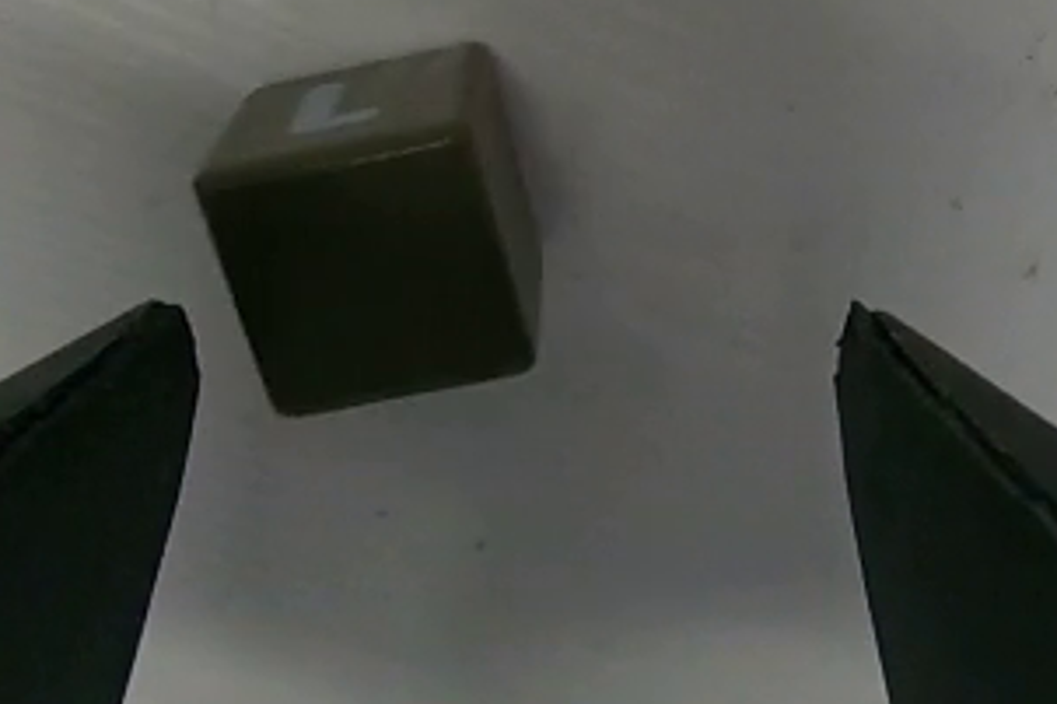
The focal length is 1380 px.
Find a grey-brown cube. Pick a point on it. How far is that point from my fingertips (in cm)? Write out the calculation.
Where the fingertips would meet: at (513, 342), depth ≈ 14.9 cm
Grey-brown cube: at (365, 201), depth ≈ 13.9 cm
Ahead = object depth − fingertip depth = 13.9 − 14.9 = -1.0 cm
Right of the fingertips ≈ -1.4 cm
Down from the fingertips ≈ -1.5 cm
Total distance = √(ahead² + right² + down²) = √((-1.0)² + (-1.4)² + (-1.5)²) = 2.3 cm
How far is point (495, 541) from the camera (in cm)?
19.0
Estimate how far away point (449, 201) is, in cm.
13.9
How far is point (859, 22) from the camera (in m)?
0.161
